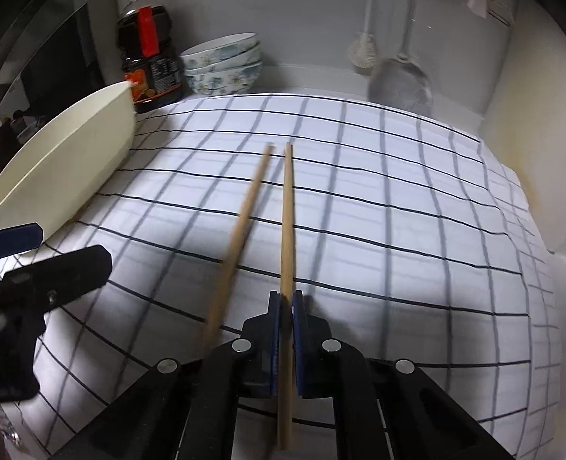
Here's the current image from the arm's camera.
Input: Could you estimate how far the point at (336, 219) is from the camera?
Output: About 16.7 cm from the camera.
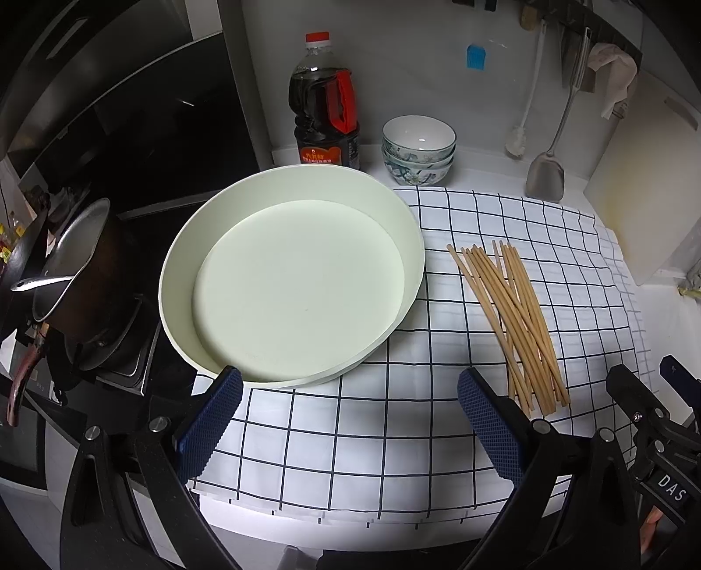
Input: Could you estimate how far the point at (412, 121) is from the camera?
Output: About 37.9 cm from the camera.
